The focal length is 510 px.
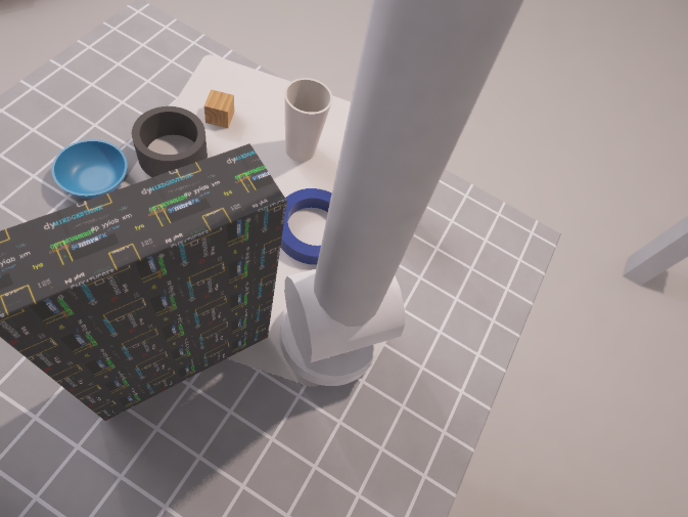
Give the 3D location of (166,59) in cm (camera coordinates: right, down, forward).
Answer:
(-28.7, -32.0, 81.5)

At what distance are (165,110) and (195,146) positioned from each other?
3.03 inches

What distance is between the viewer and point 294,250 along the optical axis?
2.184 ft

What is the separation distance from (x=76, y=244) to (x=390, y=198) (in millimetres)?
206

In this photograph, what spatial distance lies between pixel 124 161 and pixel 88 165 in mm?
58

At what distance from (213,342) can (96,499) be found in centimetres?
19.8

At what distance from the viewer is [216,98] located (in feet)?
2.454

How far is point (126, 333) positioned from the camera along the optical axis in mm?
401

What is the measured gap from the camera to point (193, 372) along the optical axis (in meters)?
0.580

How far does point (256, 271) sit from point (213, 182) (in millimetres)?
105

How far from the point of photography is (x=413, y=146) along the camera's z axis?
0.983 ft

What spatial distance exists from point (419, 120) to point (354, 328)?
278mm

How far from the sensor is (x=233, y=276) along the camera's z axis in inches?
16.74

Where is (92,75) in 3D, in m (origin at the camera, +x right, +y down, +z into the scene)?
(-0.386, -0.281, 0.774)

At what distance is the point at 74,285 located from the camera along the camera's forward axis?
0.310m

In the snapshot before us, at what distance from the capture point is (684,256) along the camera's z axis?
1656 mm

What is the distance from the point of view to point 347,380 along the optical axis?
597 millimetres

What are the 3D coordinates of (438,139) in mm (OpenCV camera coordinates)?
(55, -69, 298)
